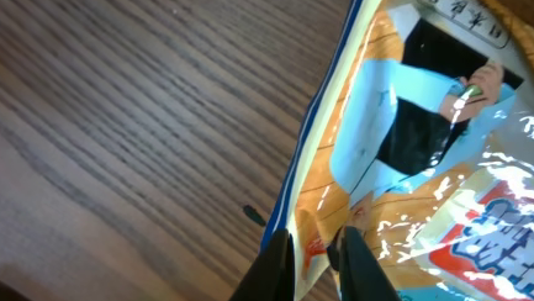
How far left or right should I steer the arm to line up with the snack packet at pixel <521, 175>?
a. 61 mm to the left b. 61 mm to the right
b.
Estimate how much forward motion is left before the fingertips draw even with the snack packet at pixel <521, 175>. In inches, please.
1.0 in
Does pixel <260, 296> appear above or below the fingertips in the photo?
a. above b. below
b.
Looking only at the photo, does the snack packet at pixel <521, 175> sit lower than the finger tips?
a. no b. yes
a.
